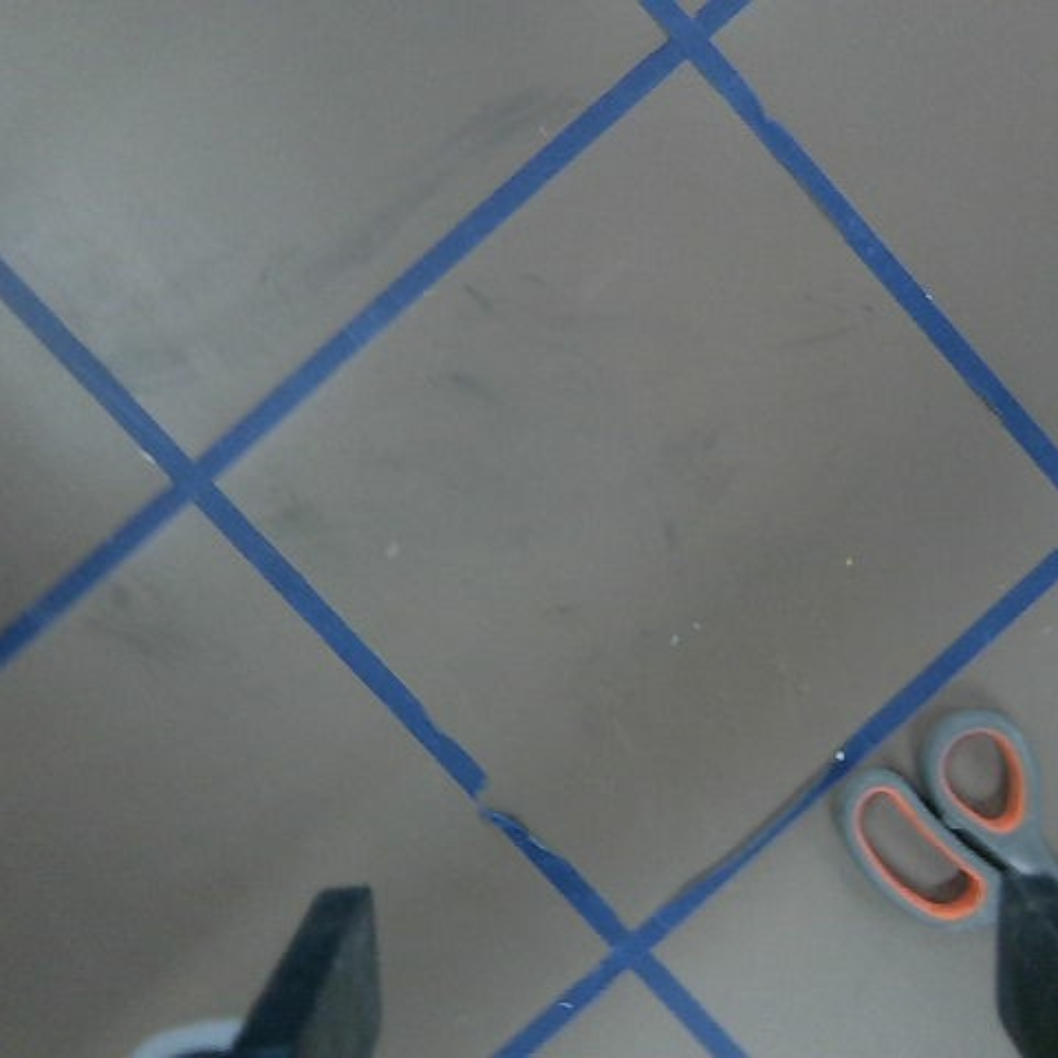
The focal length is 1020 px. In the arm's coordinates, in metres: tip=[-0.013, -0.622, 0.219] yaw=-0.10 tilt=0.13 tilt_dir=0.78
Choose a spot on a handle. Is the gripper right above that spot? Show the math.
Handle: at (968, 904)
Where the gripper would land: (594, 688)
Offset right in the picture ~ 0.139 m
Offset up in the picture ~ -0.087 m
Picture right, in the arm's axes = (cos(yaw), sin(yaw)) = (cos(-0.10), sin(-0.10)) = (0.995, -0.100)
Picture up, in the arm's axes = (-sin(yaw), cos(yaw)) = (0.100, 0.995)
Move = offset right * picture right + offset up * picture up = 0.139 * (0.995, -0.100) + (-0.087) * (0.100, 0.995) = (0.130, -0.100) m
New position = tip + move = (-0.013, -0.622) + (0.130, -0.100) = (0.117, -0.722) m
Length of the move = sqrt(0.130**2 + (-0.100)**2) = 0.164 m
Lined up (within 0.02 m)? 0.164 >= 0.02, so no
